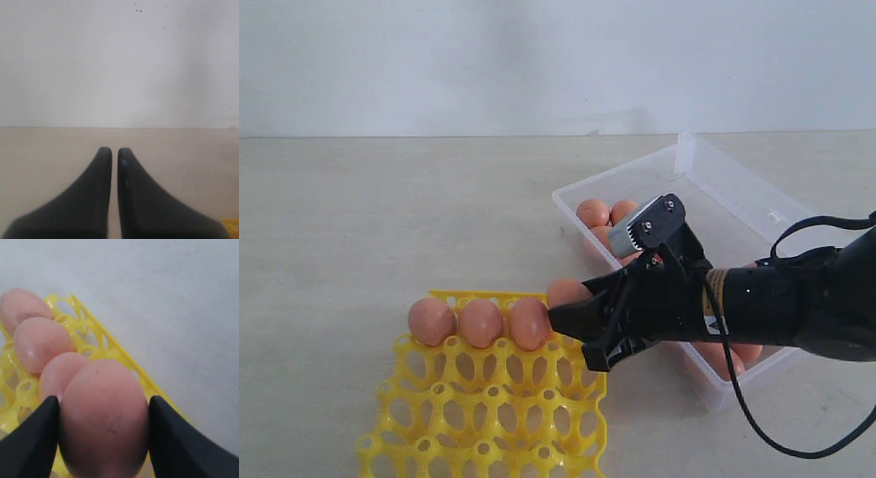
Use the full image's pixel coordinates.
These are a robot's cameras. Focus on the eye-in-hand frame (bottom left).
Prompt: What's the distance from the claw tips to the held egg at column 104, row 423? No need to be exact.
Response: 3 cm.

